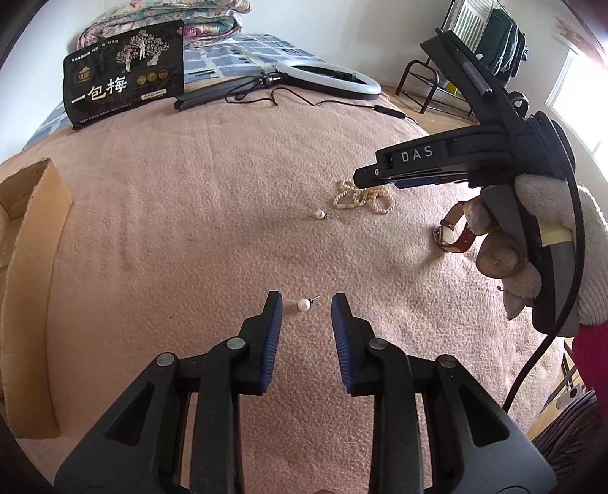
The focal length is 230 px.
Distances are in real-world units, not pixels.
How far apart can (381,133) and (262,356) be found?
37.0cm

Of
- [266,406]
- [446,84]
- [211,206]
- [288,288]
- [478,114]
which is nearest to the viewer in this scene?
[478,114]

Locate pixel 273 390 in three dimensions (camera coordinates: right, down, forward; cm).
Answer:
(-2.0, 9.5, 12.5)

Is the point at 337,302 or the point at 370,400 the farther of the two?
the point at 370,400

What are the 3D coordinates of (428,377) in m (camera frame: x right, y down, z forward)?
(0.044, 0.049, 0.064)

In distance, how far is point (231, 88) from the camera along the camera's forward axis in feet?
1.05

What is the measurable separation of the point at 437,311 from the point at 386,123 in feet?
1.10

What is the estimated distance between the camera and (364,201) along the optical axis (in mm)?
233

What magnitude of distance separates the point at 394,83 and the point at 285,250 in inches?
87.62

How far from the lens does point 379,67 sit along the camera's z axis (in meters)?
1.51

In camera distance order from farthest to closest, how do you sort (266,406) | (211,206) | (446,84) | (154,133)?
(446,84)
(154,133)
(211,206)
(266,406)

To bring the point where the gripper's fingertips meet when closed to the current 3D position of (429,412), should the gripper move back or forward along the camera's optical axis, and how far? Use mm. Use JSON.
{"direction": "back", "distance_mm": 75}

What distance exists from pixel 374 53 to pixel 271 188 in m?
1.94

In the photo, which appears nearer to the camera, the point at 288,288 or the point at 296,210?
the point at 288,288

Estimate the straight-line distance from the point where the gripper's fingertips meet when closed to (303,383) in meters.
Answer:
0.06

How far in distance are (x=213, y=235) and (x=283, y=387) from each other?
0.13 metres

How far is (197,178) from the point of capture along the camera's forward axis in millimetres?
212

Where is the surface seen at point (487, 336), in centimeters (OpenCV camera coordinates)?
(18.9, 10.0, 17.2)

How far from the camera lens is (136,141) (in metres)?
0.23

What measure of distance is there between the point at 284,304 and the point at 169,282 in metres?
0.09

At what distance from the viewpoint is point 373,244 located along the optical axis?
20.5cm

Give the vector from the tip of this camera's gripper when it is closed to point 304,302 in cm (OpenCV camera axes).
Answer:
(0.0, 0.9, 2.8)

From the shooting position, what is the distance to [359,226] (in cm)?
21.5

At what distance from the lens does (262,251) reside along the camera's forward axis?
0.592 ft

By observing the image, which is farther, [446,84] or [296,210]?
[446,84]

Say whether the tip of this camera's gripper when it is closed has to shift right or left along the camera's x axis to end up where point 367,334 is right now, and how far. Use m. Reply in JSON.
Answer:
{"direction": "right", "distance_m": 0.025}

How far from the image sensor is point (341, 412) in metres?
0.12
